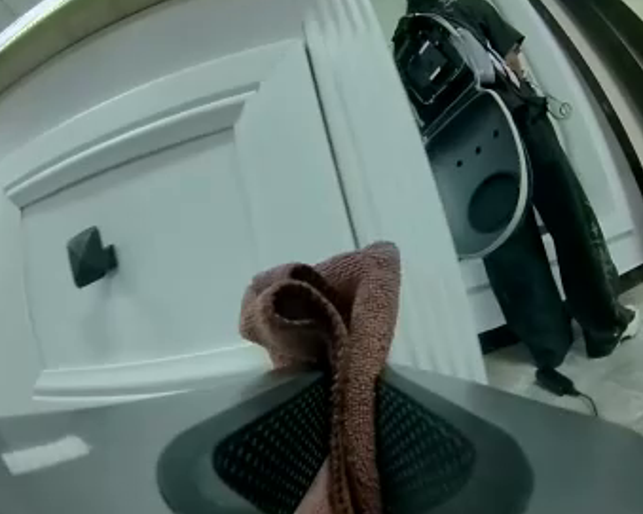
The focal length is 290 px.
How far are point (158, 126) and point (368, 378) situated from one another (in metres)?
0.176

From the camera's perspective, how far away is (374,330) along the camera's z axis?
0.318 feet

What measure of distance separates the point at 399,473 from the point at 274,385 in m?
0.052

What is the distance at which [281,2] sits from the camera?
158mm

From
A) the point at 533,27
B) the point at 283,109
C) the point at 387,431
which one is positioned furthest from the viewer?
the point at 533,27

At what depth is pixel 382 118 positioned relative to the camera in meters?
0.147

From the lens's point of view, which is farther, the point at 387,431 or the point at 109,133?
the point at 109,133

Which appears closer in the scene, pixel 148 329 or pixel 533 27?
pixel 148 329

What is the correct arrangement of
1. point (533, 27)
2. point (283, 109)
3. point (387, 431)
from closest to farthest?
point (387, 431) → point (283, 109) → point (533, 27)

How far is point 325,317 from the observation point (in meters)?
0.097

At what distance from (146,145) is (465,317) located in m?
0.211

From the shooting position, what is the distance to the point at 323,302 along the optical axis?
97mm

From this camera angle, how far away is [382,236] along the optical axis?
5.72 inches

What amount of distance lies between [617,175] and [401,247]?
1.588m

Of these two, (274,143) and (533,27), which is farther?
(533,27)

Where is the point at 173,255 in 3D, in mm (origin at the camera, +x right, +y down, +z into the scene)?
(-85, 0, 159)

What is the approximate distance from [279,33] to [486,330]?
126.7 centimetres

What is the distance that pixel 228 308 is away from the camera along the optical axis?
0.506 feet

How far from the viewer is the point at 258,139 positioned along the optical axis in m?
0.151

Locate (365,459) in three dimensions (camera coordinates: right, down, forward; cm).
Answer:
(1.5, 7.8, 9.8)

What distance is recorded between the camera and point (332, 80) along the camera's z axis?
149mm

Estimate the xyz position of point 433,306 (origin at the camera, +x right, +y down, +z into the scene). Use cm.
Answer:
(5.8, 2.7, 14.2)

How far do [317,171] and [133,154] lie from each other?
11.9 cm
